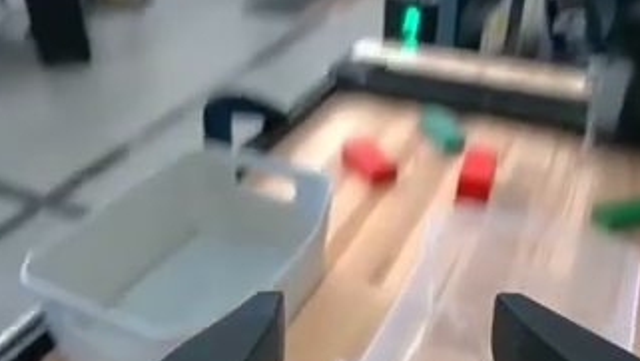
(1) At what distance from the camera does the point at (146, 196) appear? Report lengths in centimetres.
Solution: Its depth is about 49.4 cm.
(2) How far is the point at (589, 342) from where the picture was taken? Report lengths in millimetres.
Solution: That's 84 mm.
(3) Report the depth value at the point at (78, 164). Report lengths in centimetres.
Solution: Around 238.4 cm.
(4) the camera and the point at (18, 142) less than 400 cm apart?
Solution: yes
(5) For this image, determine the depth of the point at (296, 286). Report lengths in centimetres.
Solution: It's roughly 45.9 cm from the lens.
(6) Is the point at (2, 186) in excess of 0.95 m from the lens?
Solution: yes
